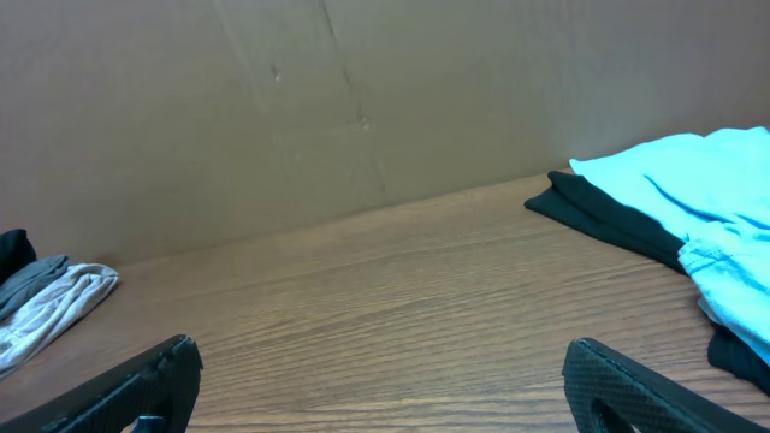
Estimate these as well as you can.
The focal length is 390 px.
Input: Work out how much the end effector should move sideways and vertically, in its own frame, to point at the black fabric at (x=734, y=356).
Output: Right: 23.0 centimeters; down: 11.8 centimeters
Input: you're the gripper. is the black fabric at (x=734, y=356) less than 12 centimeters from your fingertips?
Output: No
